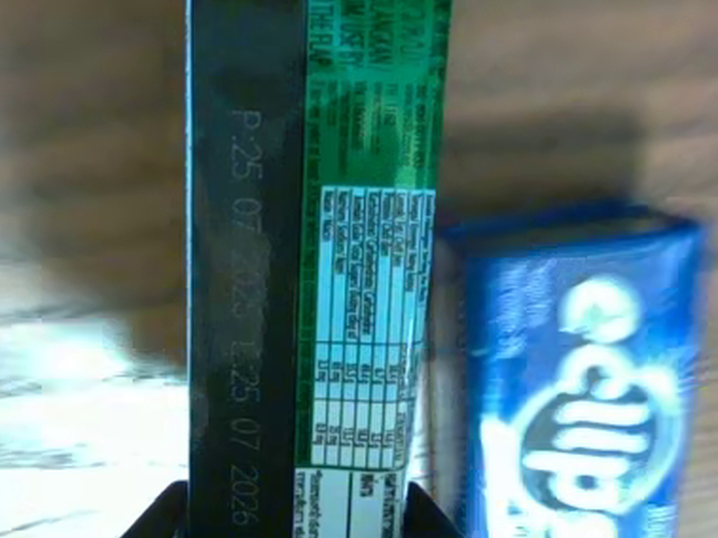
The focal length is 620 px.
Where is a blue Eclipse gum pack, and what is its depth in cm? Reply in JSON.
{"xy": [576, 279], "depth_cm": 9.0}
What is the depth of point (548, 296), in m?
0.09
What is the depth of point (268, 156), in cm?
6.8
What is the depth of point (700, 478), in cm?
13.5
